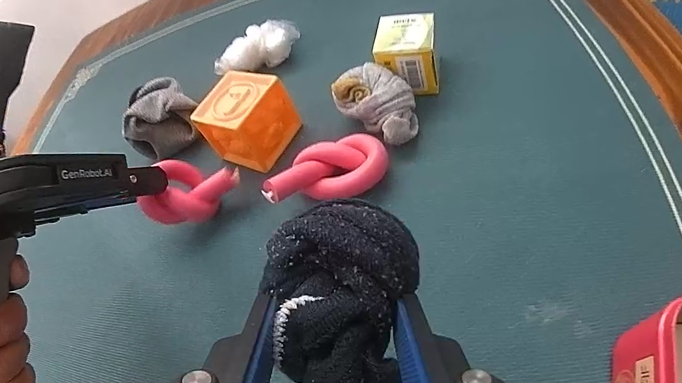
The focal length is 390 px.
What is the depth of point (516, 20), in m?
0.32
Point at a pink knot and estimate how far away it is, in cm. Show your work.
Position in the image: (344, 168)
Edges: (262, 186), (387, 157)
Apparent size = sqrt((387 - 262)^2 + (186 - 157)^2) = 128 px
Actual size: about 8.1 cm
Distance from the camera = focal length * actual size / apparent size = 390 * 8.1 / 128 = 24.7 cm
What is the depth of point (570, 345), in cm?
17.3
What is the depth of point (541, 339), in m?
0.18
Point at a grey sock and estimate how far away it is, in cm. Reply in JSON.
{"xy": [156, 122], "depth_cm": 31.3}
